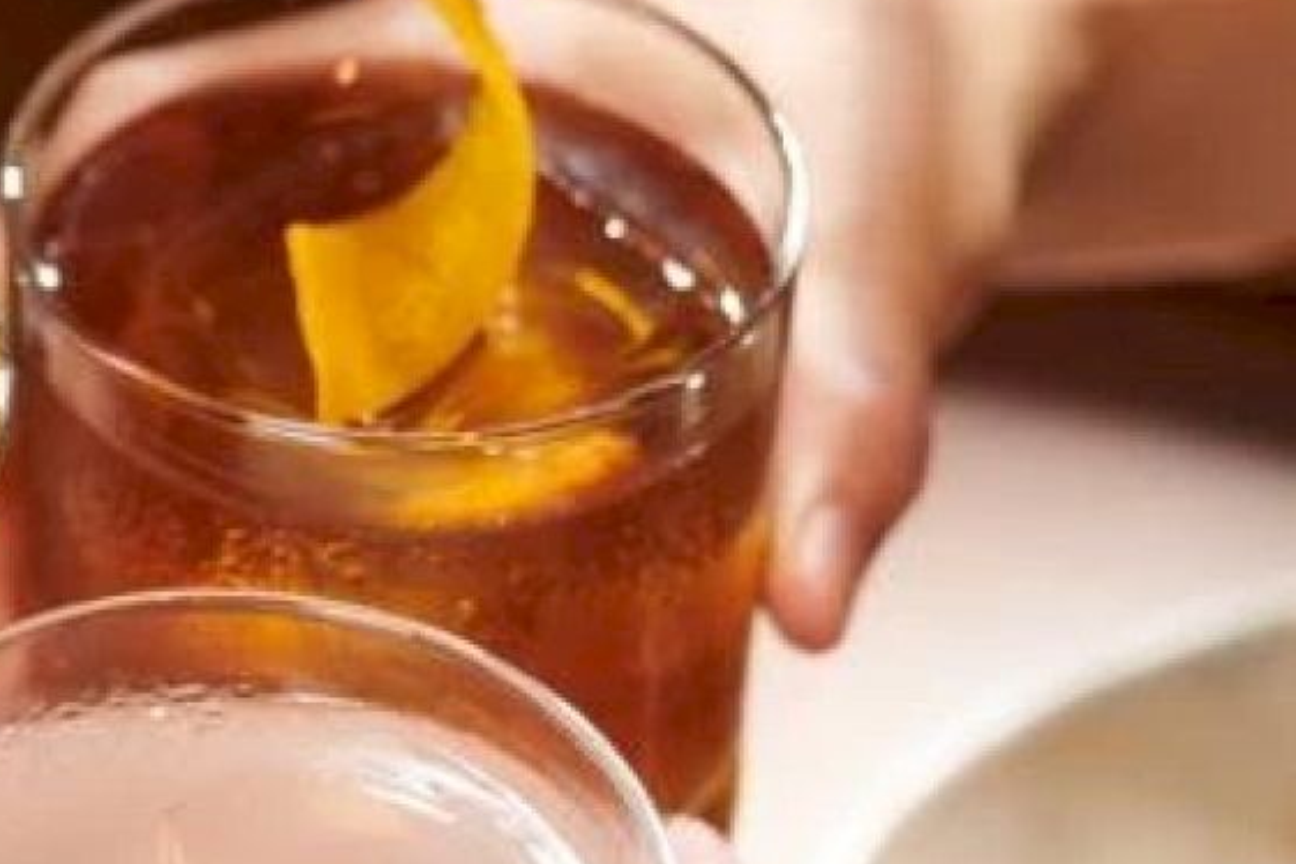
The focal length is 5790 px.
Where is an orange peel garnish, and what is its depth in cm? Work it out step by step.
Location: (423, 234)
Opposite edges: (352, 423), (483, 8)
Size in the image = sqrt((483 - 352)**2 + (423 - 8)**2) = 435 px
Physical size ~ 4.3 cm
Depth = focal length * physical size / size in the image = 5790 * 4.3 / 435 = 57.2 cm
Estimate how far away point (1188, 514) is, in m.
0.798
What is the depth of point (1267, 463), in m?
0.805
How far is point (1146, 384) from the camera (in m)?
0.815
